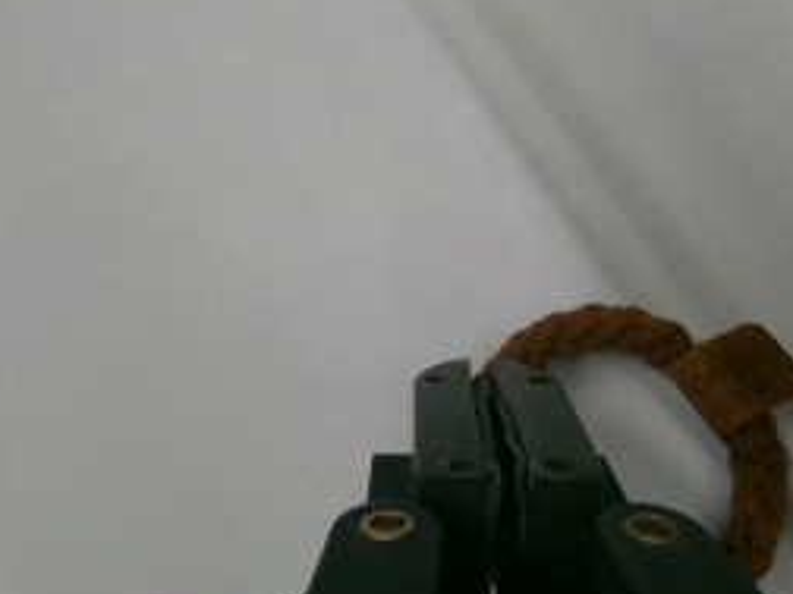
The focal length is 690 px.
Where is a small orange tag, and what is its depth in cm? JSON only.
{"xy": [737, 375], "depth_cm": 11.1}
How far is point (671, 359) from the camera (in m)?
0.115
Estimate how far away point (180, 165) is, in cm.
14.7
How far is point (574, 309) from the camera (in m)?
0.121
